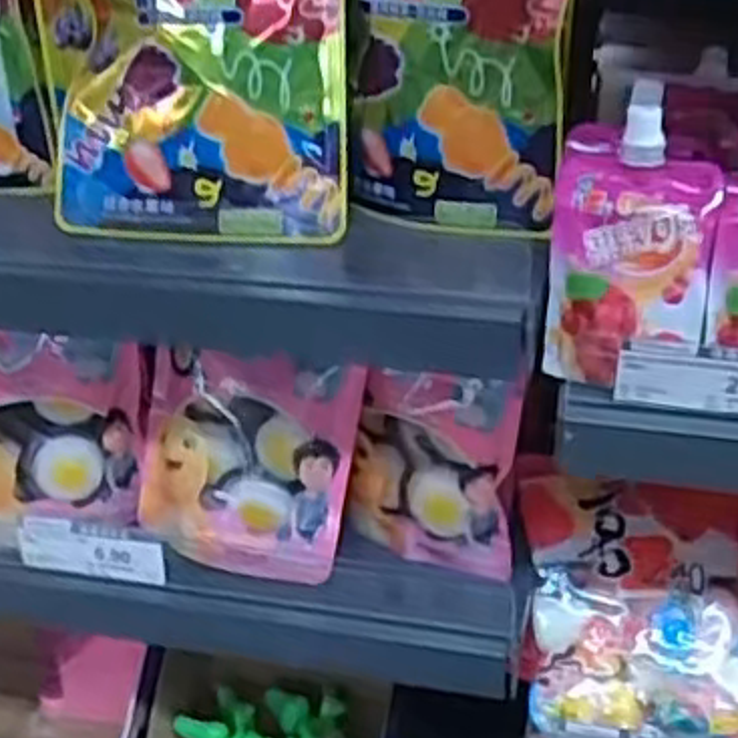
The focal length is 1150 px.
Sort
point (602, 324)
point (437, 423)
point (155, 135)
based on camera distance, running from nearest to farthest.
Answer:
point (602, 324) < point (155, 135) < point (437, 423)

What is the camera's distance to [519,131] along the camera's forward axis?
2.092ft

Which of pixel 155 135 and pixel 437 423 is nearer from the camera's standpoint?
pixel 155 135

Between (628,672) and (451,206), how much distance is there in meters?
0.330

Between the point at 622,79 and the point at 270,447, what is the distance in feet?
1.073

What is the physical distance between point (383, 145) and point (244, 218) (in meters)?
0.092

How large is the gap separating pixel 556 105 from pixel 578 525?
0.959 ft

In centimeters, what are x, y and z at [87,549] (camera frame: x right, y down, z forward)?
(-18.5, 11.9, 75.4)

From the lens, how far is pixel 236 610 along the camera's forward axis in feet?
2.425

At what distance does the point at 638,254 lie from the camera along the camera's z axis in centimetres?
57.2

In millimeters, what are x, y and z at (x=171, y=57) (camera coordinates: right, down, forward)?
(-109, -173, 640)

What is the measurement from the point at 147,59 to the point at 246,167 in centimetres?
8.1

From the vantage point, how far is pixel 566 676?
74.6 cm

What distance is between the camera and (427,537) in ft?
2.474

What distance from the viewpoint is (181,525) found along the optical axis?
0.763 m

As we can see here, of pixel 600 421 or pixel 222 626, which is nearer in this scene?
pixel 600 421

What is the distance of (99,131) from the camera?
26.20 inches

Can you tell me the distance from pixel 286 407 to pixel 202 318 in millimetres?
131

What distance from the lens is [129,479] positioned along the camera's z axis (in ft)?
2.611

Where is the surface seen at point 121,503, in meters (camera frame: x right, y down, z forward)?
(-0.171, 0.093, 0.795)

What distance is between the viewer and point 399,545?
2.541 feet

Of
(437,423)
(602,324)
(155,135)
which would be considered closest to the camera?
(602,324)

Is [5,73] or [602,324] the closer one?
[602,324]
